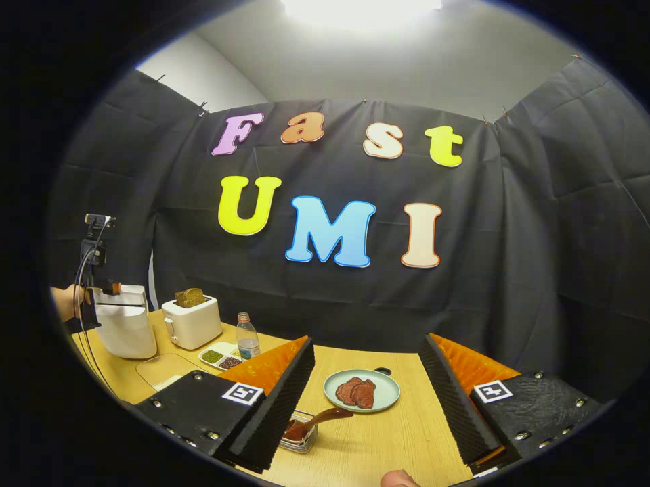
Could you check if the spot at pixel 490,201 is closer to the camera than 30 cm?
no
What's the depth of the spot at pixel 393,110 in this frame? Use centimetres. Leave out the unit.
91.3
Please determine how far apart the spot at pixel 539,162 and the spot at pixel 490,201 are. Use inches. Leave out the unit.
12.7
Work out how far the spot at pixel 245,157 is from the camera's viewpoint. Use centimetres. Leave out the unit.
100.2
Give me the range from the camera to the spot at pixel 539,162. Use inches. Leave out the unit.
18.7
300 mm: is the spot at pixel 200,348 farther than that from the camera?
yes
